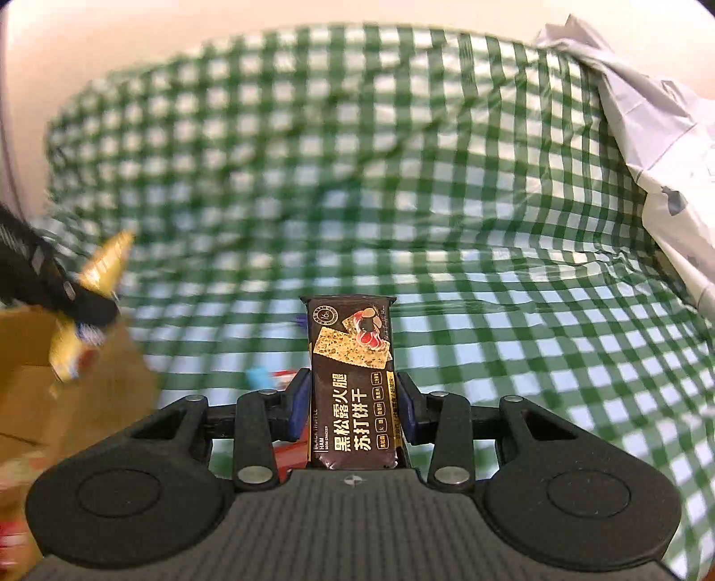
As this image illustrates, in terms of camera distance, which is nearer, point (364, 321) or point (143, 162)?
point (364, 321)

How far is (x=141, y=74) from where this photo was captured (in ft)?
1.434

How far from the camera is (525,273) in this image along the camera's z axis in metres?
0.527

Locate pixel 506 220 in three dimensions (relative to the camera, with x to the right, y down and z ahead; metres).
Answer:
(0.278, -0.144, 0.554)

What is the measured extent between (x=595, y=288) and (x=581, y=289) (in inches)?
1.39

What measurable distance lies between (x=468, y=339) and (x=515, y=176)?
335 millimetres

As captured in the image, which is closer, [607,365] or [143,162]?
[607,365]

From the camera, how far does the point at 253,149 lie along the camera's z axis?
0.506 metres

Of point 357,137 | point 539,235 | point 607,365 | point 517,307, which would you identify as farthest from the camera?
point 539,235

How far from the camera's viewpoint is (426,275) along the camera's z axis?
1.757ft

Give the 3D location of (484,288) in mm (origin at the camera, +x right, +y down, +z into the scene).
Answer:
(204, -17, 499)

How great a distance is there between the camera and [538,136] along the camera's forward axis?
510mm

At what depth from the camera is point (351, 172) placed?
0.520 meters

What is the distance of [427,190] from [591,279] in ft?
1.134

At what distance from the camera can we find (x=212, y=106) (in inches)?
18.82

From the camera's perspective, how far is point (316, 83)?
475mm

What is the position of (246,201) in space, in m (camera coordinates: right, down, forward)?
(-0.182, -0.164, 0.526)

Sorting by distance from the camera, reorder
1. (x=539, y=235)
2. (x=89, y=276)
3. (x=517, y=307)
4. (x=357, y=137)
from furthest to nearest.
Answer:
(x=539, y=235)
(x=357, y=137)
(x=517, y=307)
(x=89, y=276)

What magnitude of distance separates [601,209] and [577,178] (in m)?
0.096

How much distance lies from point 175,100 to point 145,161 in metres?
0.126

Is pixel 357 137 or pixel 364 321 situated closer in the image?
pixel 364 321

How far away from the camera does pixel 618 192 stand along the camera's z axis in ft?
1.782

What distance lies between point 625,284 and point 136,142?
37.92 inches
